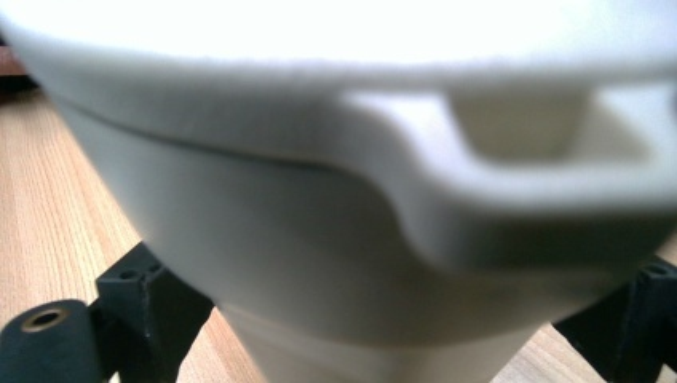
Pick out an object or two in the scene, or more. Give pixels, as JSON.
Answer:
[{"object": "tub", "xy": [320, 240]}]

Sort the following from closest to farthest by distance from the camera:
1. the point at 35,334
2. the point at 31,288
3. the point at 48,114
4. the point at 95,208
the point at 35,334
the point at 31,288
the point at 95,208
the point at 48,114

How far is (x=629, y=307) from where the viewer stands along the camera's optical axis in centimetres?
6.6

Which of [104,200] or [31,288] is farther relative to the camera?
[104,200]

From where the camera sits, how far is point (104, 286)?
0.210 ft

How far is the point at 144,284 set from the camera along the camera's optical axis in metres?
0.064

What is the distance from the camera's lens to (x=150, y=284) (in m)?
0.065

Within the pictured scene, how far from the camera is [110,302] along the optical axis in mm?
65

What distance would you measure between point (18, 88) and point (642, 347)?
46.7 cm

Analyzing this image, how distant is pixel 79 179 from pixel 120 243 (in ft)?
0.249

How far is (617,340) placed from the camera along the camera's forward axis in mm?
68

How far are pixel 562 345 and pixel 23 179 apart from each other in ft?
1.071

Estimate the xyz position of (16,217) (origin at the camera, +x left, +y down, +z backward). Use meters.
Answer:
(0.191, 0.016, -0.205)

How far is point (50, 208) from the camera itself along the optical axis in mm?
211

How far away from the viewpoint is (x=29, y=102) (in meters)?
0.310

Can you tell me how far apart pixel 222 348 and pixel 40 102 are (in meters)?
0.309

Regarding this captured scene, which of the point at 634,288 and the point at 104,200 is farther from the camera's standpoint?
the point at 104,200

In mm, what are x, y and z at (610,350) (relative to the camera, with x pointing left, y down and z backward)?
(-55, 32, -69)
